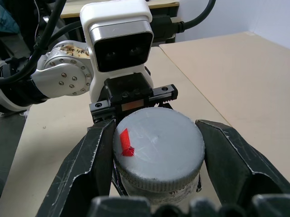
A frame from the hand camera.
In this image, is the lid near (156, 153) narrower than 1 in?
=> nope
